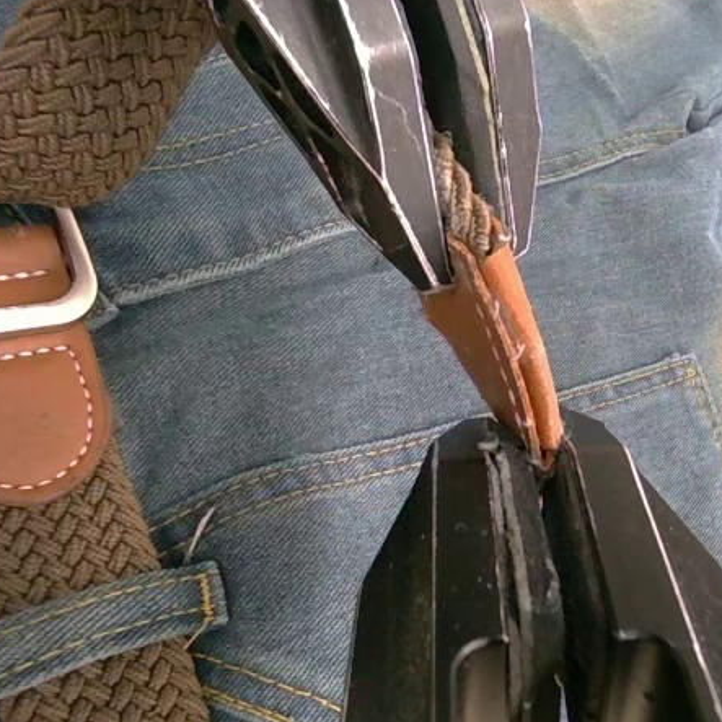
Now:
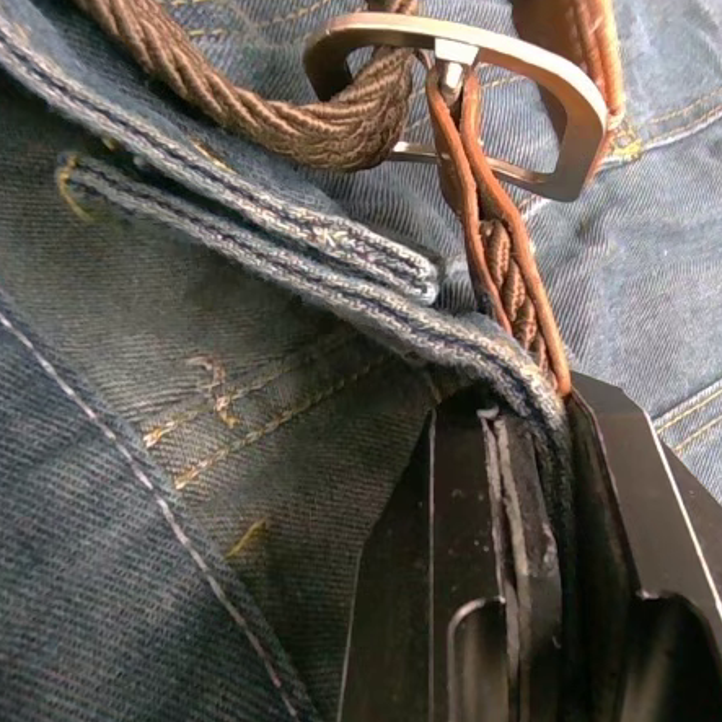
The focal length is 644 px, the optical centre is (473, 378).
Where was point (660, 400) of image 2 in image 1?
[431, 412]
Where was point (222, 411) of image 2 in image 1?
moved
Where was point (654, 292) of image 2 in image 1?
hidden
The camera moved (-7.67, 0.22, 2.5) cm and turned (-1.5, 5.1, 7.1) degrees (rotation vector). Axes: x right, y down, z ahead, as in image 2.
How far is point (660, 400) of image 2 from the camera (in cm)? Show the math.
Match in image 1: (431, 412)
Lens distortion: small
Corrected for the turn = (431, 412) rotated by (1.5, -5.1, -7.1) degrees = (377, 404)
Disparity in x = 377 - 660 = -283 px
Pixels from centre = 377 - 473 = -96 px
Depth = (focal length * move right - pixels from centre * move ahead) / disparity = (644 * (-7.67) - (-96) * 2.5) / (-283) = (-4939.48 - (-240)) / (-283) = -4699.48 / (-283) = 16.6 cm
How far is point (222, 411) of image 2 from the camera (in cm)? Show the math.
Match in image 1: it moved, so can't triangulate
Depth ≈ 9.8 cm
